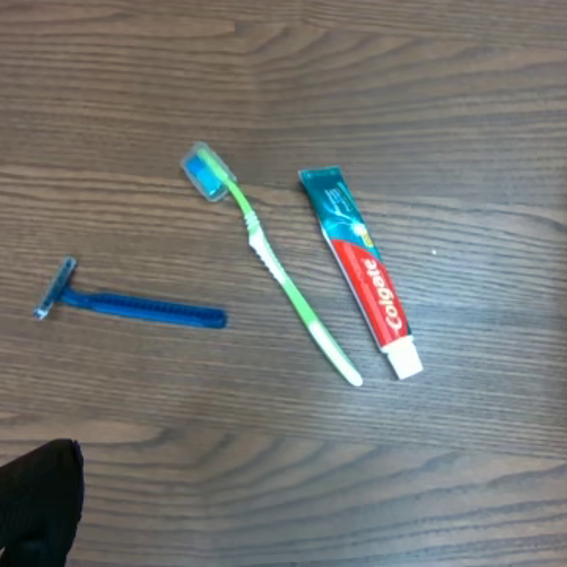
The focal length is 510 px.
the toothpaste tube at 344,229 breadth ... 1 inch.
max dimension of the toothpaste tube at 344,229 ... 6 inches.
camera-to-toothpaste tube at 344,229 distance ... 13 inches.
